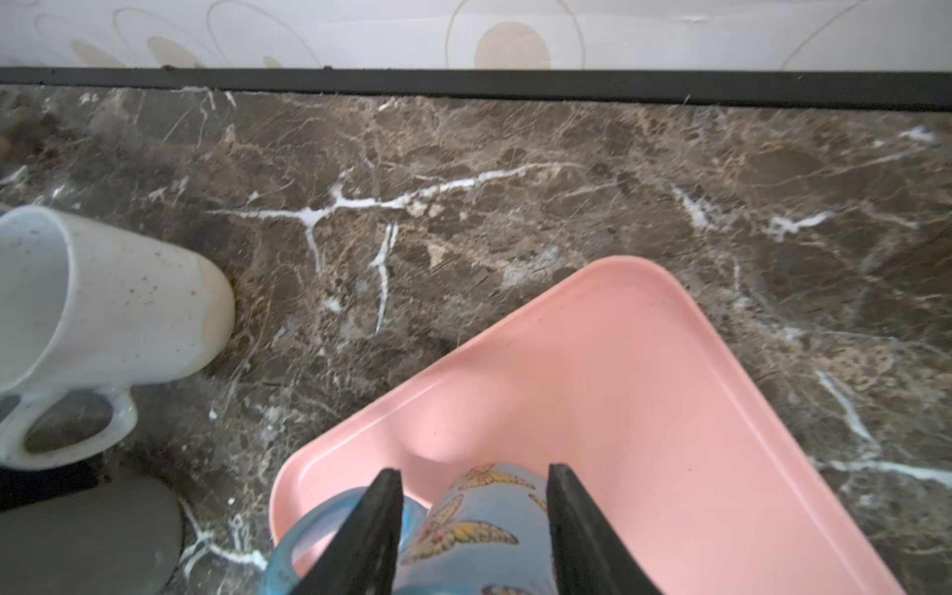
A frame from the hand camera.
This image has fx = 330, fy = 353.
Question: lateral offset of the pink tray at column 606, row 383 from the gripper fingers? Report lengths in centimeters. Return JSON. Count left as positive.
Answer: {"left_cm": -7.3}

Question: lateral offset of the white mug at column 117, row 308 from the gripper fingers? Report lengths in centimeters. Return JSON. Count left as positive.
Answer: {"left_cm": 18.2}

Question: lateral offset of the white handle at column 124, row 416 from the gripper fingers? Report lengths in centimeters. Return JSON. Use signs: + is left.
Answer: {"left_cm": 21.0}

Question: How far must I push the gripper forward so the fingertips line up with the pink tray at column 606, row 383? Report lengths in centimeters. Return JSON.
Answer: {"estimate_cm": 7.9}

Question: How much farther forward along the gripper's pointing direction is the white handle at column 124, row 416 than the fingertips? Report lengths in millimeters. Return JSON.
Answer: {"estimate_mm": 89}

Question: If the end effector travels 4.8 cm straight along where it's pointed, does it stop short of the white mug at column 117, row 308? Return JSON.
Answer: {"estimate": true}

